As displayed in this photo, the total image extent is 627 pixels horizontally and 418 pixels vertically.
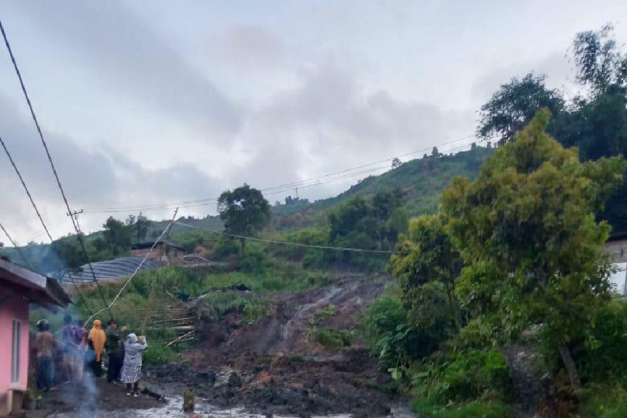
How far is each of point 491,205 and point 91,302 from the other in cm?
2402

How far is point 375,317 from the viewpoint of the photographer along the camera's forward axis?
24406 millimetres

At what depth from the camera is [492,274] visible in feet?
44.3

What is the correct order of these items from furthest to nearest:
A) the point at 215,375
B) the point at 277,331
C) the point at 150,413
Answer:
the point at 277,331 → the point at 215,375 → the point at 150,413

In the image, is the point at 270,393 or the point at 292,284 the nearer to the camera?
the point at 270,393

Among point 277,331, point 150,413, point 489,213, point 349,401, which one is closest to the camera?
point 489,213

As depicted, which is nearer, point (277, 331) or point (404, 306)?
point (404, 306)

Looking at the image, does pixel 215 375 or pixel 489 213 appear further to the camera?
pixel 215 375

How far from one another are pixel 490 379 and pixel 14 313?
10.4 meters

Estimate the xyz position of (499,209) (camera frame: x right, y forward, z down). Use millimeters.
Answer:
(3304, 12539, 14)

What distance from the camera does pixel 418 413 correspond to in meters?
18.0

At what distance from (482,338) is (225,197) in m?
35.5

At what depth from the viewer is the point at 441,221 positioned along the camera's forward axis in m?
20.3

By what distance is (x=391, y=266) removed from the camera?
77.5ft

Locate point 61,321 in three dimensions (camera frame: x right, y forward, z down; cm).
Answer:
(-913, 2558, 409)

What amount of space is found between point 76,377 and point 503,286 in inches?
475

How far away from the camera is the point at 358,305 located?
3444 cm

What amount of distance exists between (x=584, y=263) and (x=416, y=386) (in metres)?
9.25

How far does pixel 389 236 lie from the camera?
4697cm

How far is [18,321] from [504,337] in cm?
952

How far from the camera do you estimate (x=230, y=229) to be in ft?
165

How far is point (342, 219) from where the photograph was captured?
4909 cm

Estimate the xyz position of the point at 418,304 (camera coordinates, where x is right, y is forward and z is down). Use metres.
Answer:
(3.16, 21.23, 2.87)
